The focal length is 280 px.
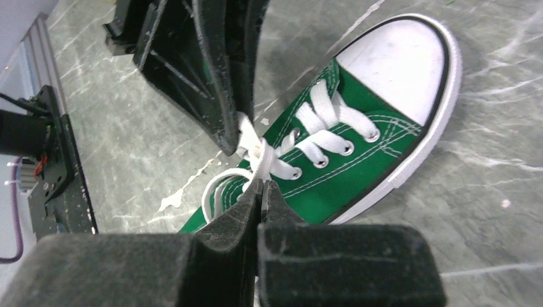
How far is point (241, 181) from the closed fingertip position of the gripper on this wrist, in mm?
35

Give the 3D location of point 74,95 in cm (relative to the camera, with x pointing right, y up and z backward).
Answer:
(-31.4, 8.8, -42.7)

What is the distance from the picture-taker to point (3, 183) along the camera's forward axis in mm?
474

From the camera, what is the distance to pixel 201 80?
0.172 meters

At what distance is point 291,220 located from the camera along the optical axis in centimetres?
8.8

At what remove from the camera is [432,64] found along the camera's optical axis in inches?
6.04

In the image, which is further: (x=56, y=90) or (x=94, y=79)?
(x=56, y=90)

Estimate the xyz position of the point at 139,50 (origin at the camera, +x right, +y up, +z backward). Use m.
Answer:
(-0.084, 0.063, -0.170)

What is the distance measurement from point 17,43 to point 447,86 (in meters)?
0.773

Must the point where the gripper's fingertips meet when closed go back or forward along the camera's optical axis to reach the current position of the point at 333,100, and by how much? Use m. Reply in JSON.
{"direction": "forward", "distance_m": 0.024}

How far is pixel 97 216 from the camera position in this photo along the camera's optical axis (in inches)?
13.57

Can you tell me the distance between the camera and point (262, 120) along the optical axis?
25.1 centimetres

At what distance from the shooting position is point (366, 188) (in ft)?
0.563

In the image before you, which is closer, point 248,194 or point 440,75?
point 248,194

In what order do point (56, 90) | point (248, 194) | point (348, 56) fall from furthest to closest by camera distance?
point (56, 90), point (348, 56), point (248, 194)

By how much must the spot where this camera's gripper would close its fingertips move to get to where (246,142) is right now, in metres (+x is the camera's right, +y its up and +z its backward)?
(-0.013, 0.025, -0.029)

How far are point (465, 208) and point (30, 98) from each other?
61.2 cm

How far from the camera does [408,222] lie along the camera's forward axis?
0.182 meters

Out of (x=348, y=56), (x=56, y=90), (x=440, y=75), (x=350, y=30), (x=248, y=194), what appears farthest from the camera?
(x=56, y=90)

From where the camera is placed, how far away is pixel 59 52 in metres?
0.479

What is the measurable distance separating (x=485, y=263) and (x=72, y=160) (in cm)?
47.7

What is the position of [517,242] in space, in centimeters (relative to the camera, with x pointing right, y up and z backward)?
(13.5, -5.1, -15.4)

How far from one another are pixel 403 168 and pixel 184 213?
0.678ft

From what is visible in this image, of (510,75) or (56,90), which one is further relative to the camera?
(56,90)

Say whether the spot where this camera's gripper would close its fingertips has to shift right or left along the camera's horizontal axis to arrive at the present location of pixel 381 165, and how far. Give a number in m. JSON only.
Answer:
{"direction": "right", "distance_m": 0.069}

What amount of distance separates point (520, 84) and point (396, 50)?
0.080m

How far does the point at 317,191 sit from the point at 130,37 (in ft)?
0.491
